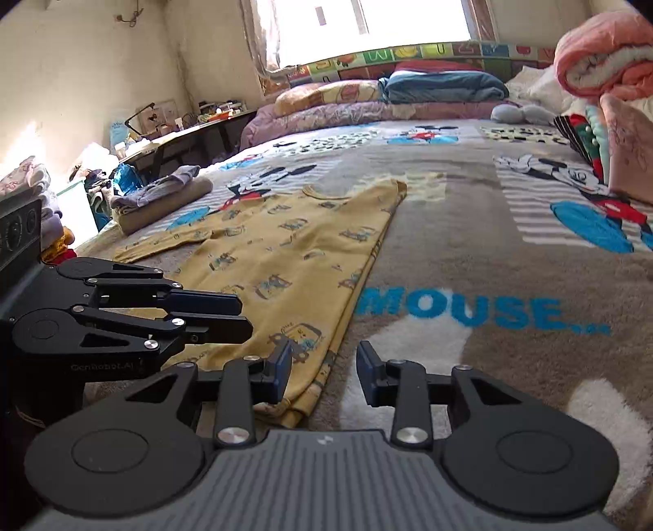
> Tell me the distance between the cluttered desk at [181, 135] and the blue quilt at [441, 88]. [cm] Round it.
roughly 129 centimeters
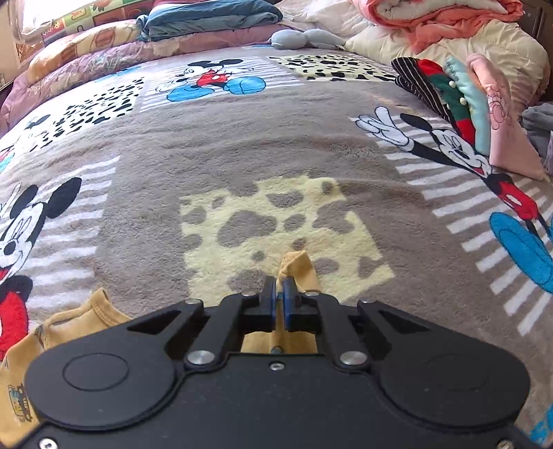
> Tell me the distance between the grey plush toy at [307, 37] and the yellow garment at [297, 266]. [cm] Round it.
roughly 85 centimeters
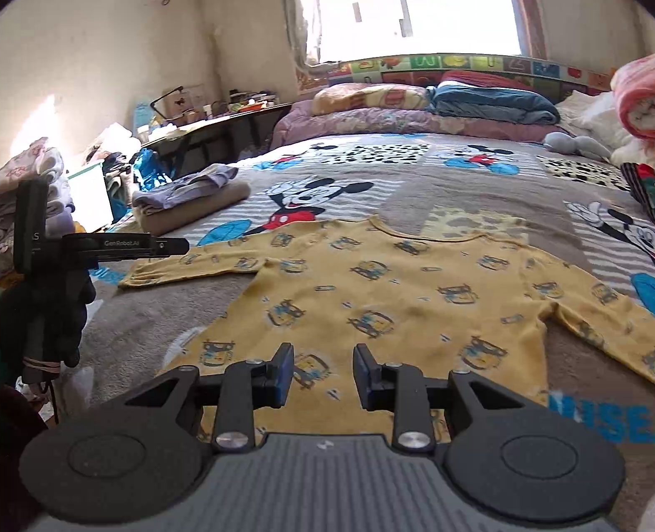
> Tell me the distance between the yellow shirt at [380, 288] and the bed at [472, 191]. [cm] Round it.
roughly 31 centimeters
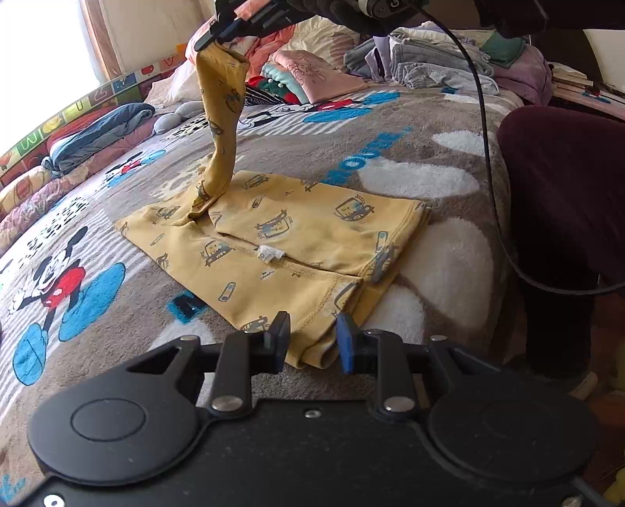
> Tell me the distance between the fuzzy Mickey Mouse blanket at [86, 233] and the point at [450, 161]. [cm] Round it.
roughly 55 centimeters
